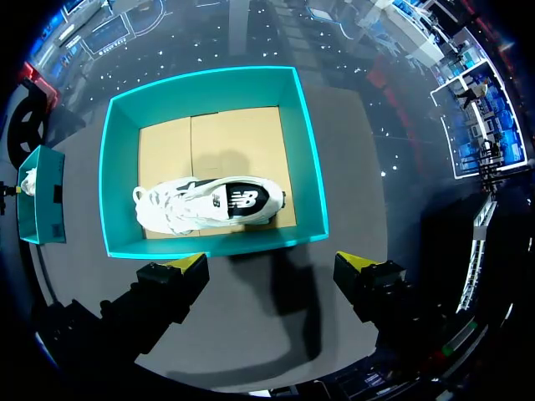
Q1. The shoe @ column 185, row 205 — how wide is it in reality?
A1. 0.07 metres

Q2. Compute the depth of the black insole @ column 246, row 198 in camera coordinates.
A2. 0.32 metres

Q3. Give me the depth of the teal shoebox @ column 226, row 89.
A3. 0.30 metres

Q4. From where this photo was taken, how far away is the shoe @ column 185, row 205?
A4. 0.26 metres

